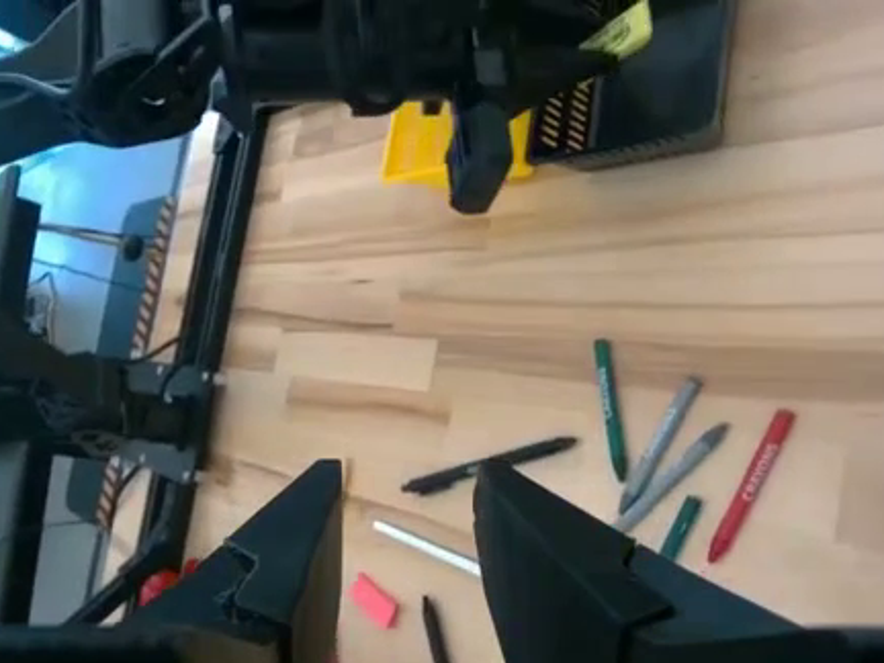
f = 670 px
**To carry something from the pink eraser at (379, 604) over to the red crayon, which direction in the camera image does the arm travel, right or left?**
Right

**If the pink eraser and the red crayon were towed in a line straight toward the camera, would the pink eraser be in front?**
No

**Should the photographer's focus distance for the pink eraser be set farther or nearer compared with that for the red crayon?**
Farther

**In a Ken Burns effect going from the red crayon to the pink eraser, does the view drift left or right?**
Left

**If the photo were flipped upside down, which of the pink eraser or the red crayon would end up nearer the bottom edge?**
The red crayon

